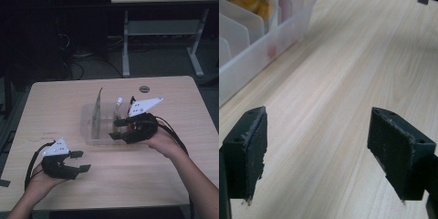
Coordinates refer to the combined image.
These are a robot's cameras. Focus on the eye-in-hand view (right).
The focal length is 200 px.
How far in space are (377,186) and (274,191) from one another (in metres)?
0.088

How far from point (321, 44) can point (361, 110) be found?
0.121 metres

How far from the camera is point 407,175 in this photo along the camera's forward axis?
77 mm

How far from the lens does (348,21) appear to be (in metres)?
0.339

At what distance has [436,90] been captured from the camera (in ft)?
0.901

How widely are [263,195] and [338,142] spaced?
3.28 inches

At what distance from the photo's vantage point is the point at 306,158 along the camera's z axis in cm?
17.7

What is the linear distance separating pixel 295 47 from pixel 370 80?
109 millimetres

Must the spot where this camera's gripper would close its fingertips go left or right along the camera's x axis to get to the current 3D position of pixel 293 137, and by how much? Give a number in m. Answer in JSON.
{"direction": "left", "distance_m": 0.027}

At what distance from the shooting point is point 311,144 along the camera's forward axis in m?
0.186

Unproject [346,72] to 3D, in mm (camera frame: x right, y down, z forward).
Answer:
(22, -47, 259)

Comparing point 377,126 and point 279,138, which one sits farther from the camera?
point 279,138

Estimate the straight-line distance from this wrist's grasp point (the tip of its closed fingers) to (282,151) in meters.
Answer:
0.077

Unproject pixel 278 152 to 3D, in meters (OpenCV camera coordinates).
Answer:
(-0.045, 0.039, 0.173)

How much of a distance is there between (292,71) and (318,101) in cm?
5.3

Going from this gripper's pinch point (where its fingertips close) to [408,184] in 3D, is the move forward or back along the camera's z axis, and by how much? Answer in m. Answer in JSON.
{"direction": "back", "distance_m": 0.036}

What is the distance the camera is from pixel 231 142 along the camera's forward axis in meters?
0.065

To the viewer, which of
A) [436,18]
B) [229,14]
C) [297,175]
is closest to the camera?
[297,175]

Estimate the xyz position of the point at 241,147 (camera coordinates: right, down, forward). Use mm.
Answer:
(-30, 13, 65)

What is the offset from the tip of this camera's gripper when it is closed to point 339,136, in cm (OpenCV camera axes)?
(1.7, 1.9, 8.5)

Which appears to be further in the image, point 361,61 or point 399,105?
point 361,61

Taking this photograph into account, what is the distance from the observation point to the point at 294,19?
0.739ft

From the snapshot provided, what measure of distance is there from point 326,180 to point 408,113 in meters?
0.128

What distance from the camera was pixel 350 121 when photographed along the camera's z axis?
0.696ft

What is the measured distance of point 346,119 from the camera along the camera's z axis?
213mm

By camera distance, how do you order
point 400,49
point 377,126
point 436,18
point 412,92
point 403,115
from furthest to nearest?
point 436,18 > point 400,49 > point 412,92 > point 403,115 > point 377,126

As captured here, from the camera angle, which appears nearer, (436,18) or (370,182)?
(370,182)
